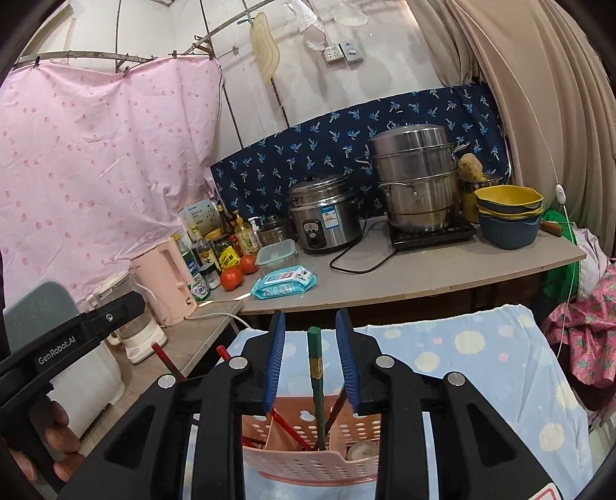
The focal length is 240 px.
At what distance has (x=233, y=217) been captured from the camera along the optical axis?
1.18 meters

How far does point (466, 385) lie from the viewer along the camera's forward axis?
0.193 feet

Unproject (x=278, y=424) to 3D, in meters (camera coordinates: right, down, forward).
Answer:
(-0.035, 0.184, 0.217)

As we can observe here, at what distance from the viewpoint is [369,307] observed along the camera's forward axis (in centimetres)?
56.9

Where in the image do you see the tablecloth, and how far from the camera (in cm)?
(481, 365), 29.1 cm

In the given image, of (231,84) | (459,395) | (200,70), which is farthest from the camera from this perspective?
(231,84)

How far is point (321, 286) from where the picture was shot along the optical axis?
0.67m

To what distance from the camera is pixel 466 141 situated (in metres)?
0.76

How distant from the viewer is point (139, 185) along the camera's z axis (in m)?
0.74

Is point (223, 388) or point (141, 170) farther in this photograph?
point (141, 170)

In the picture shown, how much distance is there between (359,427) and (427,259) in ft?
1.72

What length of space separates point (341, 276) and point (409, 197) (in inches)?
12.18

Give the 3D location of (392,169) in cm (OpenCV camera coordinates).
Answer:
(24.3, -26.0, 63.5)

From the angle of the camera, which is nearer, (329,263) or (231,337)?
(231,337)

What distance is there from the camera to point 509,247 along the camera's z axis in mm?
504

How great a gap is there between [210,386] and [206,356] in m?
0.55

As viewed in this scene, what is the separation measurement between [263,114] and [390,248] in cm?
93.5

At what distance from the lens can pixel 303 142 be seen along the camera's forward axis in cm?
98.5
